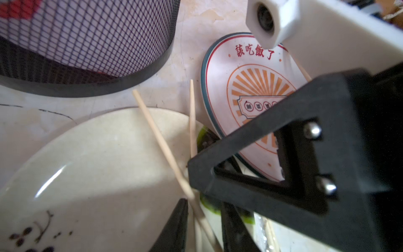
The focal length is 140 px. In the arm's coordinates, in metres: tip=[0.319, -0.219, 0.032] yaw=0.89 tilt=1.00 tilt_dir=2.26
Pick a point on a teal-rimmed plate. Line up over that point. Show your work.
Teal-rimmed plate: at (218, 71)
Spot straight below the gripper: (198, 205)
Offset right in the image ≈ 0.021 m
Offset up in the image ≈ 0.130 m
Image right, in the arm's axes = (cos(yaw), sin(yaw)) = (cos(0.89), sin(0.89)) = (0.629, 0.777)
Image up, in the arm's axes = (-sin(yaw), cos(yaw)) = (-0.777, 0.629)
Move = offset right × image right + offset up × image up = 0.021 × (0.629, 0.777) + 0.130 × (-0.777, 0.629) = (-0.088, 0.098) m
Target = tip + move = (0.319, -0.219) + (-0.088, 0.098) = (0.231, -0.121) m
Length of the move = √((-0.088)² + 0.098²) = 0.132 m
Lined up before the move (within 0.02 m)? 0.132 ≥ 0.02, so no
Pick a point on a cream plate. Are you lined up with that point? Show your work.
Cream plate: at (87, 163)
Spot straight below the gripper: (198, 205)
Offset right in the image ≈ -0.079 m
Offset up in the image ≈ 0.023 m
Image right, in the arm's axes = (cos(yaw), sin(yaw)) = (cos(0.89), sin(0.89)) = (0.629, 0.777)
Image up, in the arm's axes = (-sin(yaw), cos(yaw)) = (-0.777, 0.629)
Move = offset right × image right + offset up × image up = -0.079 × (0.629, 0.777) + 0.023 × (-0.777, 0.629) = (-0.068, -0.047) m
Target = tip + move = (0.319, -0.219) + (-0.068, -0.047) = (0.251, -0.266) m
Length of the move = √((-0.068)² + (-0.047)²) = 0.083 m
Lined up (within 0.02 m)? 0.083 ≥ 0.02, so no
